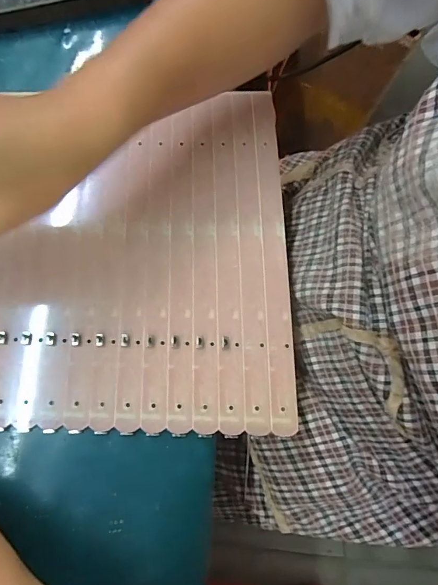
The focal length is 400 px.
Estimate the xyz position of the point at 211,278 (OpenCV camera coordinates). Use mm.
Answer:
(-9, -10, 293)

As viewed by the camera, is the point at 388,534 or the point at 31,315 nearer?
the point at 31,315

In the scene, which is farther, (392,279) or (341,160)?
(341,160)

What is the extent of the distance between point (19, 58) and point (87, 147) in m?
0.22

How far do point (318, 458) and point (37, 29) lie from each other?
0.46 metres

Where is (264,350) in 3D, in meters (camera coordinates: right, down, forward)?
(0.028, 0.041, 0.283)

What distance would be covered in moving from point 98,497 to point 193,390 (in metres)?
0.09

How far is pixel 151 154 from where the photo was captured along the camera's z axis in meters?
0.33

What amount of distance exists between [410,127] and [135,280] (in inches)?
7.62

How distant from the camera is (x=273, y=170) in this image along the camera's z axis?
33.7 cm

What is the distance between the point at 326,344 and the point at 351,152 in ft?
0.54

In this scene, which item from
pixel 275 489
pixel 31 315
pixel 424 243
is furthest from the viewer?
pixel 275 489

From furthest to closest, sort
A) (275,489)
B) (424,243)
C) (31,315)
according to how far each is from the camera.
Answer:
(275,489)
(31,315)
(424,243)

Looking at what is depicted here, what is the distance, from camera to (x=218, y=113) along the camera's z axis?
34.2 centimetres

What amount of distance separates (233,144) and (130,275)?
0.470 feet

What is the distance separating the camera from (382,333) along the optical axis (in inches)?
11.95

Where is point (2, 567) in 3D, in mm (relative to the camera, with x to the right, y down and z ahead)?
(-110, 139, 181)

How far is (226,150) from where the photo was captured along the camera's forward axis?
1.109ft

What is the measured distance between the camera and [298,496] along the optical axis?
33.1 cm

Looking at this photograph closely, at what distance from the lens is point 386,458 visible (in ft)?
1.08

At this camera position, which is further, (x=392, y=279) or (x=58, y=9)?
(x=58, y=9)

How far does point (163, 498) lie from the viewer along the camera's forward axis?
0.25m

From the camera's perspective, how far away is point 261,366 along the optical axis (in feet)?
0.92
